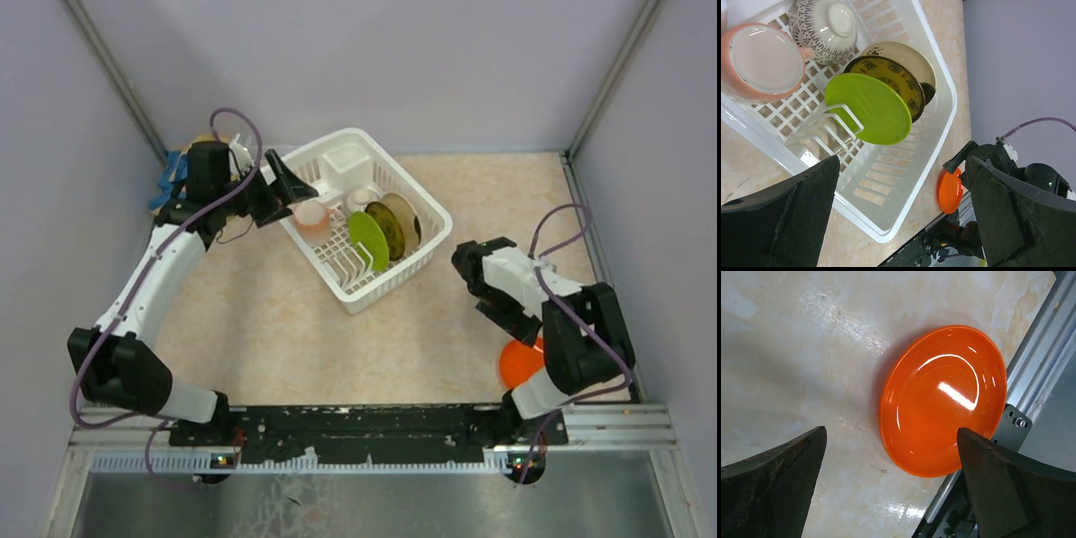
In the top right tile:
To be level with the rack at pixel <951, 111>, the gripper must still advance 23.0 cm.
Lining my fingers up with the rack at pixel <951, 111> takes a sideways move of 9.6 cm right.
